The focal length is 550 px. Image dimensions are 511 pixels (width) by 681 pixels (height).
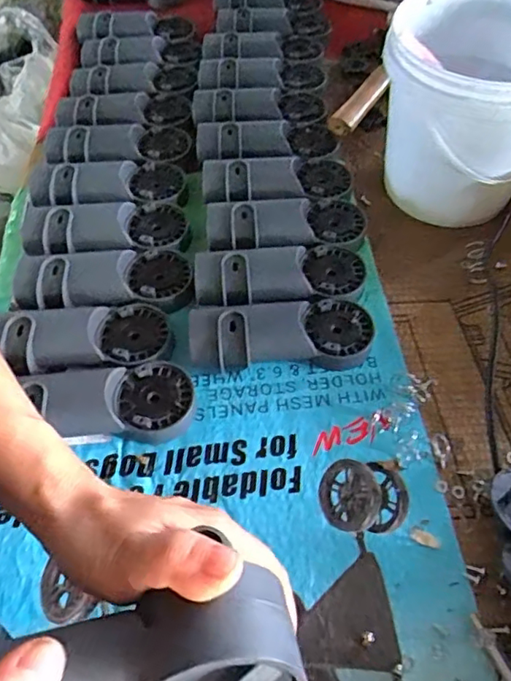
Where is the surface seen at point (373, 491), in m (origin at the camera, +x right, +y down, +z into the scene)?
(0.093, 0.119, 0.434)

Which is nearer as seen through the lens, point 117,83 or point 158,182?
point 158,182

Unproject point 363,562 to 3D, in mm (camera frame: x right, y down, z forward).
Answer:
(80, 163, 407)

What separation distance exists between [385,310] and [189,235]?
8.55 inches

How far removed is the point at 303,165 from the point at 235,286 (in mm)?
198

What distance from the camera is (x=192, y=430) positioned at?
468 millimetres

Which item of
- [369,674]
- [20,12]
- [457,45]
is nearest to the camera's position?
[369,674]

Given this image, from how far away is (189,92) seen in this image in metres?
0.71

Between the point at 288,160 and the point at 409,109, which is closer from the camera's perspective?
the point at 409,109

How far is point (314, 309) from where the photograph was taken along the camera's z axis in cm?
50.9

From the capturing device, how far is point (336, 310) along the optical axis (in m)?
0.51

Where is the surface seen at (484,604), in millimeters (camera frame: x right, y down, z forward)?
(162, 186, 388)

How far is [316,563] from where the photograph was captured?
0.41 m

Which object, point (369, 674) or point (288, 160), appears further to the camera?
point (288, 160)

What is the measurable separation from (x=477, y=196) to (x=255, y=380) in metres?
0.31

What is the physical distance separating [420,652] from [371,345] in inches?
9.38

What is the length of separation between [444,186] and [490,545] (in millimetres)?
345

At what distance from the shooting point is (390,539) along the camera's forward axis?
1.358 feet

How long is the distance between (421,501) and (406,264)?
257mm

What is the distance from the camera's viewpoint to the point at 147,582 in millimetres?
218

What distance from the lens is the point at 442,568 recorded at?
0.40 meters

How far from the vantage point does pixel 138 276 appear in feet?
1.78

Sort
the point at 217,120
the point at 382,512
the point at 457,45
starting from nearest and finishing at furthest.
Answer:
the point at 382,512, the point at 457,45, the point at 217,120
